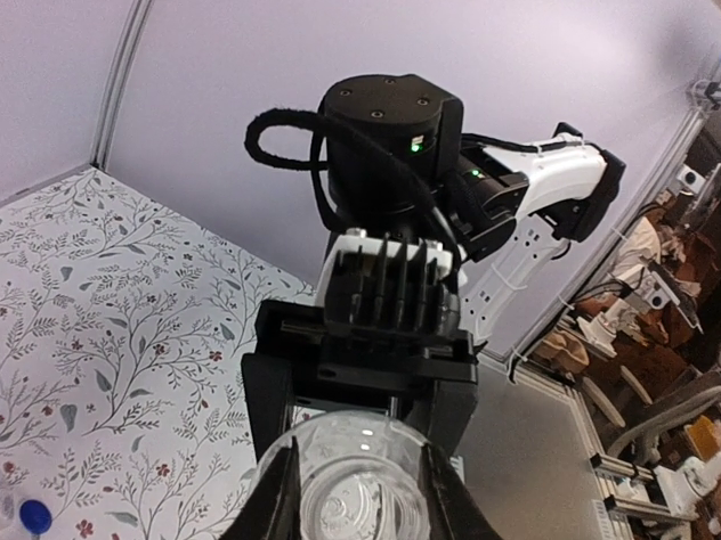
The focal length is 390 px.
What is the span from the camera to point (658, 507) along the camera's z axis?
0.581m

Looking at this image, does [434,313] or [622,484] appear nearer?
[434,313]

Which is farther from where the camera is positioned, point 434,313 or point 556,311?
point 556,311

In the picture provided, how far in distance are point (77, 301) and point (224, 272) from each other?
252 millimetres

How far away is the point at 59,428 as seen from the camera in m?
0.286

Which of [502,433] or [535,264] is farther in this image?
[502,433]

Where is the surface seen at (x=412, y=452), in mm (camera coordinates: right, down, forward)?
(16, 55, 107)

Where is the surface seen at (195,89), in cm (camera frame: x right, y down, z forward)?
(-30.8, -33.8, 63.0)

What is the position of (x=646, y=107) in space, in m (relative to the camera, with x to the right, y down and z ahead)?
(0.532, -0.300, 0.545)

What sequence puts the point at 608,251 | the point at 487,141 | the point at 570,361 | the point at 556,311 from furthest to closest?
the point at 570,361 → the point at 556,311 → the point at 608,251 → the point at 487,141

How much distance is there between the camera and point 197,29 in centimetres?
57.7

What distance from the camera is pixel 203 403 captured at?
411 millimetres

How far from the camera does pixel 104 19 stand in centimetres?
48.9

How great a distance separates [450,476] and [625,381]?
1971 mm

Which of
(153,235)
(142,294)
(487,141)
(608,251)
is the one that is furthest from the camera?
(608,251)

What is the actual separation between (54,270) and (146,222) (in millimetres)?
213

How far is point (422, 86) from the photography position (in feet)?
0.599

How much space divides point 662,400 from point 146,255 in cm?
187.4

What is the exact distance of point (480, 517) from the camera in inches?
2.40

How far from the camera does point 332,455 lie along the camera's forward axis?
0.343 feet

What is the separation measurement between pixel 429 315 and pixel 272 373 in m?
0.084

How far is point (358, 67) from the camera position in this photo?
591 millimetres

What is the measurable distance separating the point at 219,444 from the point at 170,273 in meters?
0.287
